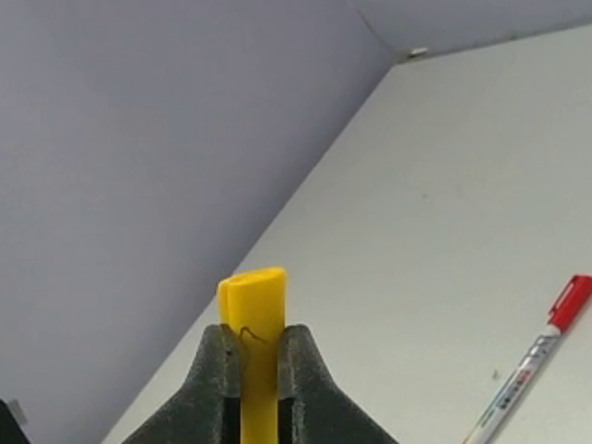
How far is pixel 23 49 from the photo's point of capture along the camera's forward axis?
0.745 meters

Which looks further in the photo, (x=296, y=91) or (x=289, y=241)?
(x=296, y=91)

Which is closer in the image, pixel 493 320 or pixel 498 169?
pixel 493 320

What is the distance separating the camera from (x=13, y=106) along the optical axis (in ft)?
2.436

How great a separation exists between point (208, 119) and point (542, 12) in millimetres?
381

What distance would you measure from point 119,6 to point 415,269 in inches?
17.33

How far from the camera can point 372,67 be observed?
0.972 metres

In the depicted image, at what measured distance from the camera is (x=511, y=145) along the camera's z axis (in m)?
0.643

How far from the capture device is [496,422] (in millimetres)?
435

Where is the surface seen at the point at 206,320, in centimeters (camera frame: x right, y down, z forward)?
(-10.1, 11.1, 80.9)

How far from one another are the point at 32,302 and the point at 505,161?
49.7 centimetres

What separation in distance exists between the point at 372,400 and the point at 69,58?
0.488 meters

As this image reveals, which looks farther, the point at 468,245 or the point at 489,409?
the point at 468,245

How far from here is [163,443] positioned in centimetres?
8.5

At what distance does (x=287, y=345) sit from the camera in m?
0.127

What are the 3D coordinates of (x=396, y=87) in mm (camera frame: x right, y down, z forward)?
(121, -161, 893)

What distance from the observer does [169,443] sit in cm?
8.5

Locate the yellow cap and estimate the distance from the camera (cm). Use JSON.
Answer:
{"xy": [256, 350], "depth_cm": 12.9}
